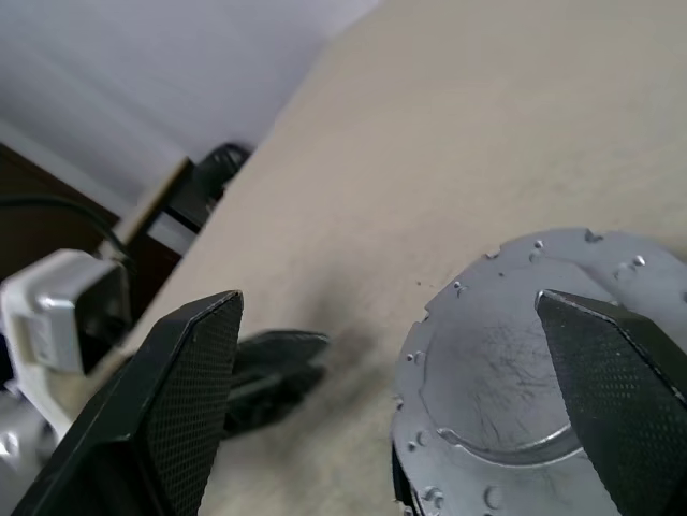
The vector from the spot at pixel (549,366) to the lid at (505,375) has a length of 11 millimetres.
The lid at (505,375) sits 109 millimetres from the camera.
From the spot at pixel (90,328) to the spot at pixel (642,259) it is 189 millimetres.
The spot at pixel (442,445) sits 112 millimetres from the camera.
The camera's distance to the spot at pixel (374,377) is greater than its distance to the spot at pixel (642,259) by 84 millimetres.
The scene depth at the spot at pixel (549,366) is 102 millimetres.
Seen from the camera, the spot at pixel (476,481) lies at a depth of 101 millimetres.
The camera's distance to the spot at pixel (90,328) comes out to 170 millimetres.
